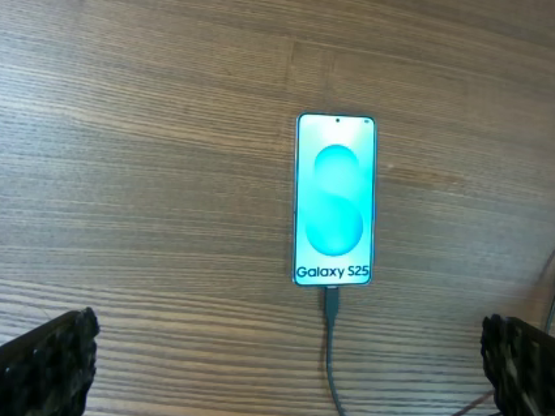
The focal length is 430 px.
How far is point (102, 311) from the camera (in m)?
0.324
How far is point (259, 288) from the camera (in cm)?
35.3
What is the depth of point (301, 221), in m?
0.355
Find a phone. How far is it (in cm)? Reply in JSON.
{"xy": [336, 137], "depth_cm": 35.7}
